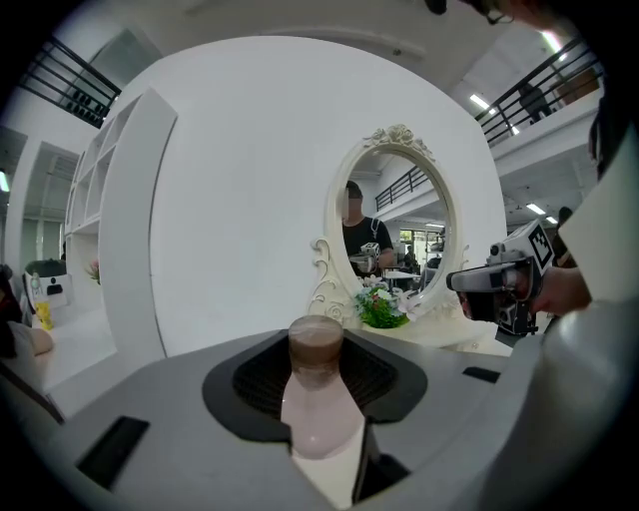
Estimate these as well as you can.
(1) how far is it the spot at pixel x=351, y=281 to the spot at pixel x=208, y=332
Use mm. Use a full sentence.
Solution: Going straight from the spot at pixel x=351, y=281 to the spot at pixel x=208, y=332 covers 604 mm.
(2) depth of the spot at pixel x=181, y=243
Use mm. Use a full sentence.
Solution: The range from the camera to the spot at pixel x=181, y=243 is 490 mm.
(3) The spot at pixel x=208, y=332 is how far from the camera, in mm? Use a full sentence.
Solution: From the viewpoint of this photo, the spot at pixel x=208, y=332 is 500 mm away.
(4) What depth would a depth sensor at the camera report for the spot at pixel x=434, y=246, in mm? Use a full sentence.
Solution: The spot at pixel x=434, y=246 appears at a camera distance of 498 mm.
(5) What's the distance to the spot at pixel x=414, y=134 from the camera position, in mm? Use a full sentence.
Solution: As far as I can tell, the spot at pixel x=414, y=134 is 480 mm from the camera.
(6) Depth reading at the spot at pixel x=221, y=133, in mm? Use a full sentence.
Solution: The spot at pixel x=221, y=133 appears at a camera distance of 477 mm.
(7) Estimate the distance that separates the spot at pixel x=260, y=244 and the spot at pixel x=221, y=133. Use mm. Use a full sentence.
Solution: The spot at pixel x=221, y=133 lies at a distance from the spot at pixel x=260, y=244 of about 540 mm.
